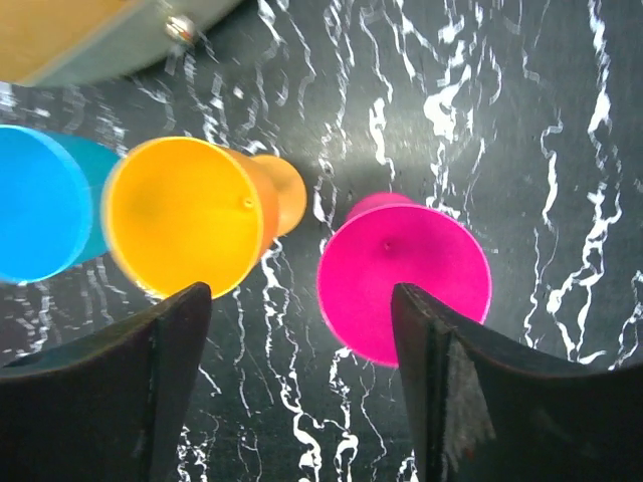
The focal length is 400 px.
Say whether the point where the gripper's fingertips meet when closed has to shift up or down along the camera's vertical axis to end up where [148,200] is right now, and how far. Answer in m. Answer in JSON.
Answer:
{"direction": "up", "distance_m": 0.042}

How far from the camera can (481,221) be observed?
1.118 feet

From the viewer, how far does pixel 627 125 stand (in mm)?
314

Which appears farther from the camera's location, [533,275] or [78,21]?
[533,275]

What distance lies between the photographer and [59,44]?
24.4 cm

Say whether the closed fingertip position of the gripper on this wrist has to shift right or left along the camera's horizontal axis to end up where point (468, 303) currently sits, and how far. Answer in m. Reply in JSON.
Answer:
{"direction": "right", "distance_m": 0.080}

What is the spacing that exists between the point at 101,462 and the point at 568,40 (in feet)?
1.270

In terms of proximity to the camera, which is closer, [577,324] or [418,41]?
[418,41]

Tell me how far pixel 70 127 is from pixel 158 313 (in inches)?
13.56

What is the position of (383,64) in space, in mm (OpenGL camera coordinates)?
(50, 148, -324)

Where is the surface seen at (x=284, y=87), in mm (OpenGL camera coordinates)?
(-32, 134, -336)

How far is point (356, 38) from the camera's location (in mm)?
323

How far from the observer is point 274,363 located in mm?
388

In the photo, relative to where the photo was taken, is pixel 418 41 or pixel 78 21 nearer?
pixel 78 21

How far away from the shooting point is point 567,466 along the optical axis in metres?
0.056

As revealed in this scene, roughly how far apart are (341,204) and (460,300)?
0.173 metres

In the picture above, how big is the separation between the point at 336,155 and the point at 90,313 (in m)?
0.293

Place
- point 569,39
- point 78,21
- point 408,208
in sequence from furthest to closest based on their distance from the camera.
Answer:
point 569,39 > point 78,21 > point 408,208

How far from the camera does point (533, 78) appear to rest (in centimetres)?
31.4

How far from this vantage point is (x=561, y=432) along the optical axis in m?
0.056

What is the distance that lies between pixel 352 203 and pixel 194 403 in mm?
262

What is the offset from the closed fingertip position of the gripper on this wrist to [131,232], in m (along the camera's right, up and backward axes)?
(-0.094, 0.023, -0.061)

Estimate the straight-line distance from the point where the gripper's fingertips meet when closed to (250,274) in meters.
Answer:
0.232

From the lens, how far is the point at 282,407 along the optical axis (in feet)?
1.302

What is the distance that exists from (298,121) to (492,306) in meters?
0.238

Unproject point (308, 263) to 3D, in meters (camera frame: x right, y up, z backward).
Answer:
(-0.012, -0.017, -0.364)

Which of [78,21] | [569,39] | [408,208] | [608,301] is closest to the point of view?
[408,208]
